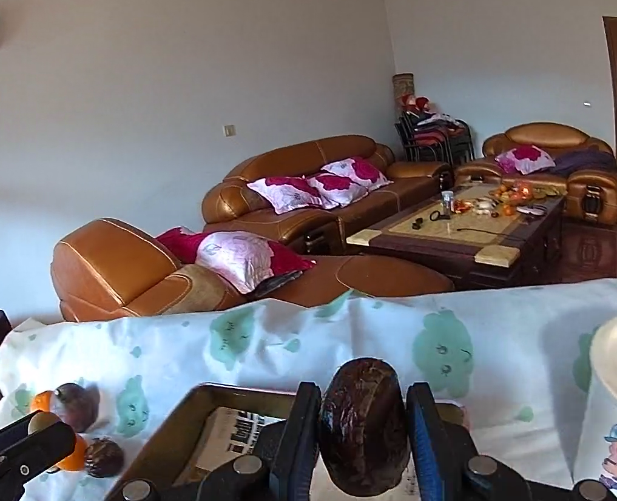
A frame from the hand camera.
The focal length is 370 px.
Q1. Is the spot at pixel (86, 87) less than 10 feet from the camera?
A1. Yes

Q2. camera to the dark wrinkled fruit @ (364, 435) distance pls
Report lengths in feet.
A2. 0.3 feet

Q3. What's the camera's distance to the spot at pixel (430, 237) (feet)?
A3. 5.2 feet

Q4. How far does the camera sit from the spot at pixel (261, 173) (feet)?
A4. 9.2 feet

